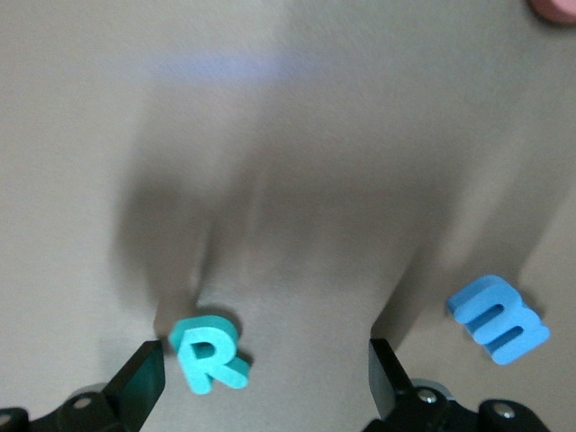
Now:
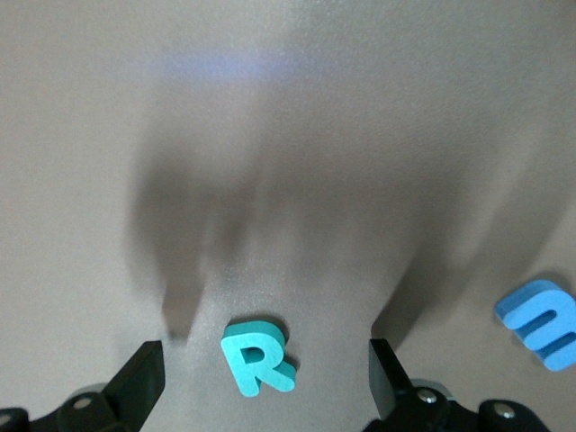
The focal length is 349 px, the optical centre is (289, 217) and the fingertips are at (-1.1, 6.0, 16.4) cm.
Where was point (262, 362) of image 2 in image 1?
[213, 358]
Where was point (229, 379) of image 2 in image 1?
[181, 375]
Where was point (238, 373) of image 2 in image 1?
[188, 370]
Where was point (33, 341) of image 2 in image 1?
out of view
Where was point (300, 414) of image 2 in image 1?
[254, 412]
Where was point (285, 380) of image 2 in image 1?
[238, 376]
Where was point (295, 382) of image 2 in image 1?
[248, 379]
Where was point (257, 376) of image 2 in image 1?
[208, 372]
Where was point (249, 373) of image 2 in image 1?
[200, 370]
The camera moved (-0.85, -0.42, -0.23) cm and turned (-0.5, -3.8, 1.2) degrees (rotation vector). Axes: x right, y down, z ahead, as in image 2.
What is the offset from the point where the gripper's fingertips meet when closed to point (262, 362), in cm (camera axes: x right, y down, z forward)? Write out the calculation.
Match in image 1: (213, 358)
Lens distortion: small
Corrected for the turn = (213, 358) rotated by (0.5, 3.8, -1.2) degrees = (240, 354)
Disparity in x = 240 − 262 = -22 px
Pixels from centre = 240 − 289 = -49 px
Depth = (focal length × move right − pixels from centre × move ahead) / disparity = (349 × (-0.85) − (-49) × (-0.23)) / (-22) = (-296.65 − 11.27) / (-22) = -307.92 / (-22) = 14.0 cm
Right of the camera = (x − centre x) × depth / focal length = (262 − 289) × 14.0 / 349 = -1.1 cm
Down from the camera = (y − centre y) × depth / focal length = (362 − 217) × 14.0 / 349 = 5.8 cm
From the fingertips = (right, down, depth) − fingertips = (-1.1, 5.8, 14.0) − (-1.1, 6.0, 16.4) = (0.0, -0.2, -2.4) cm
Would the fingertips close on that exact spot? yes
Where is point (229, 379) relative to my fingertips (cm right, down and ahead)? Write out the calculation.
Match in image 1: (181, 375)
Lens distortion: small
Corrected for the turn = (181, 375) rotated by (0.5, 3.8, -1.2) degrees = (209, 371)
Disparity in x = 209 − 229 = -20 px
Pixels from centre = 209 − 289 = -80 px
Depth = (focal length × move right − pixels from centre × move ahead) / disparity = (349 × (-0.85) − (-80) × (-0.23)) / (-20) = (-296.65 − 18.4) / (-20) = -315.05 / (-20) = 15.8 cm
Right of the camera = (x − centre x) × depth / focal length = (229 − 289) × 15.8 / 349 = -2.7 cm
Down from the camera = (y − centre y) × depth / focal length = (379 − 217) × 15.8 / 349 = 7.3 cm
From the fingertips = (right, down, depth) − fingertips = (-2.7, 7.3, 15.8) − (-1.1, 6.0, 16.4) = (-1.6, 1.3, -0.6) cm
Would the fingertips close on that exact spot? maybe
